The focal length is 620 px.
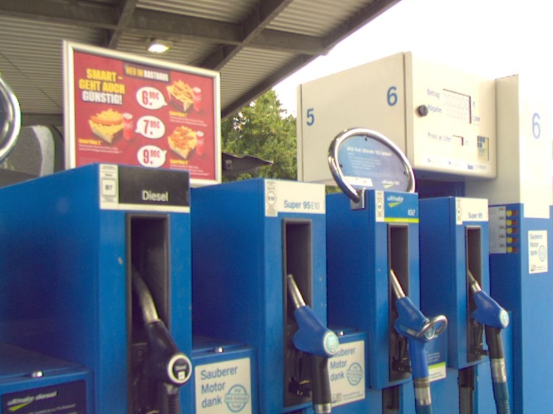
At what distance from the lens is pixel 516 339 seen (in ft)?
34.6

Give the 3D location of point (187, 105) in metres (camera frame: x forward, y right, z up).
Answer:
(1.53, -0.22, 0.24)

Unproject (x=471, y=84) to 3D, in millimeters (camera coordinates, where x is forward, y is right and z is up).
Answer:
(2020, 626, 377)

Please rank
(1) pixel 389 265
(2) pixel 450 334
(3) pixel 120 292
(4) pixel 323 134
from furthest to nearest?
(2) pixel 450 334
(3) pixel 120 292
(4) pixel 323 134
(1) pixel 389 265

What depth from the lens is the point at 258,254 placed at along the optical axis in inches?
83.2

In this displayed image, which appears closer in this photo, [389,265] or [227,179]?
[227,179]

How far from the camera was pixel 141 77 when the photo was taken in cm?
136

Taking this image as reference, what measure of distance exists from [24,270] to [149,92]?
103cm

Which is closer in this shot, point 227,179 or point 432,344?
point 227,179

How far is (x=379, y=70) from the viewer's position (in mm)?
1995

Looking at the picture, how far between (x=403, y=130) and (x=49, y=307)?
1481 mm

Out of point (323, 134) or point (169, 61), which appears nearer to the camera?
point (169, 61)

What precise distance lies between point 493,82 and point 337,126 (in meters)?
0.54

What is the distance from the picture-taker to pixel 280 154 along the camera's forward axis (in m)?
1.57

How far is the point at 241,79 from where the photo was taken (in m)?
1.61

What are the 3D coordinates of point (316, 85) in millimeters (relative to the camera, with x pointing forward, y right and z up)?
(2191, 141, 409)

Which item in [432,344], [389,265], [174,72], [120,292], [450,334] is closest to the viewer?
[174,72]

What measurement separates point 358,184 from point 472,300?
19.3 meters

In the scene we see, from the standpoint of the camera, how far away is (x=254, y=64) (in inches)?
63.5

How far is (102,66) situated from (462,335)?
10840 mm

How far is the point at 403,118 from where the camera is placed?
203 cm

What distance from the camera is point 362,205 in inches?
65.9

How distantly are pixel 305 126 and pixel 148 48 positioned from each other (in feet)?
3.34
